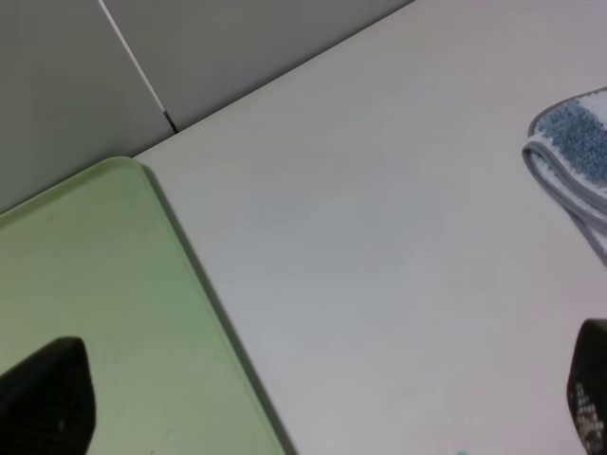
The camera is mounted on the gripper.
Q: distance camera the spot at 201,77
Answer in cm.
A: 61.0
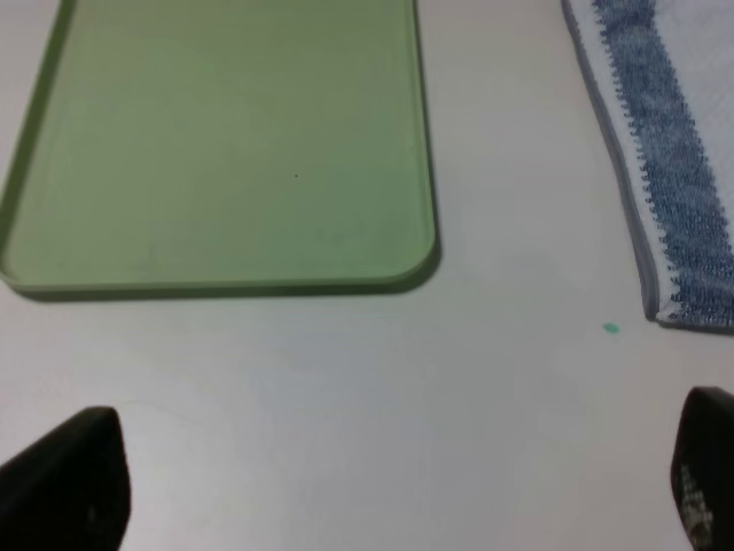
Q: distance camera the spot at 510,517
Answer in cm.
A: 35.3
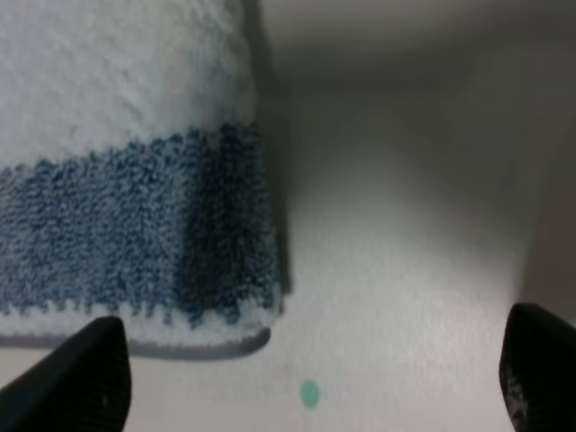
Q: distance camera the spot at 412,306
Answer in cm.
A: 16.1
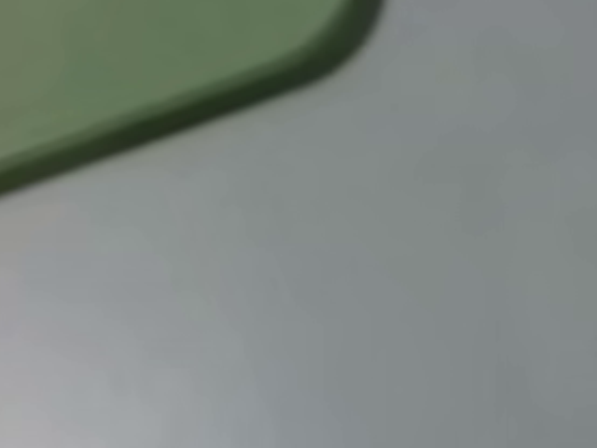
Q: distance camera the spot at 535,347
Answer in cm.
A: 34.7
